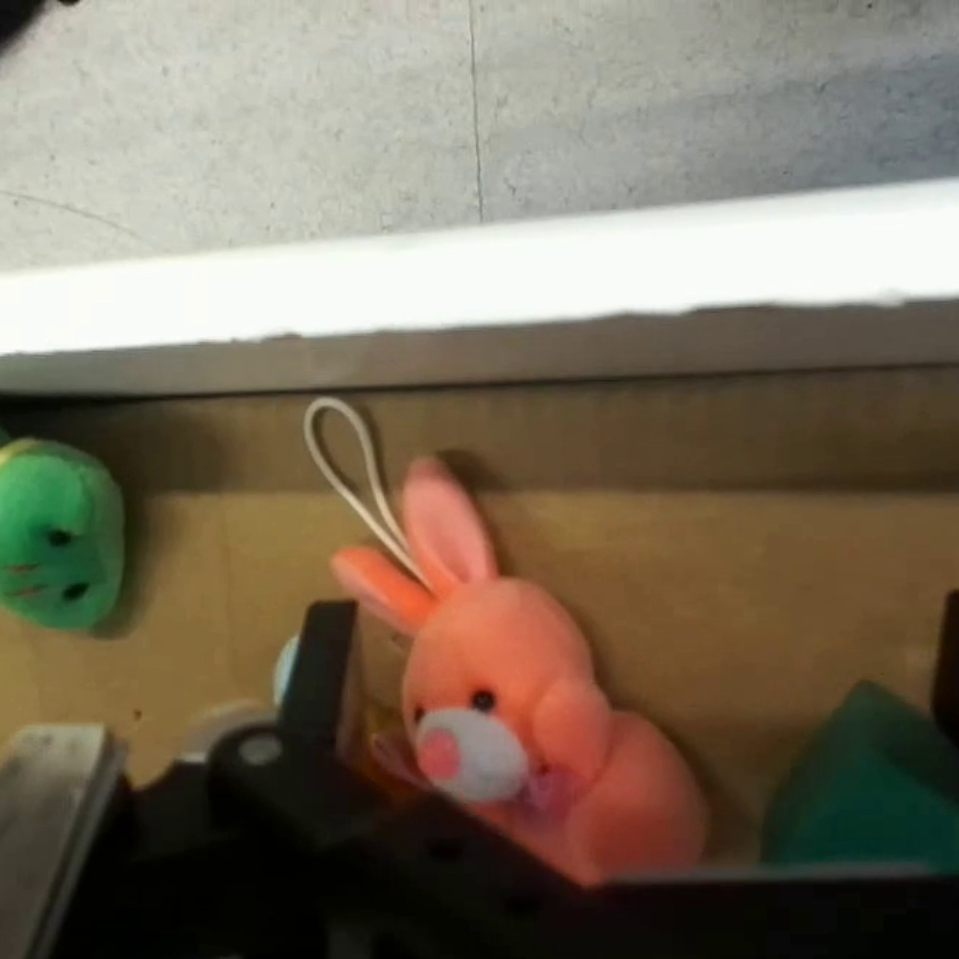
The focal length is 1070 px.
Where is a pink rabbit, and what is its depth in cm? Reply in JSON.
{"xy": [555, 766], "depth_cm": 17.6}
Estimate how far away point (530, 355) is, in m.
0.16
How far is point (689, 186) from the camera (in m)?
0.66
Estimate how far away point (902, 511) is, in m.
0.17
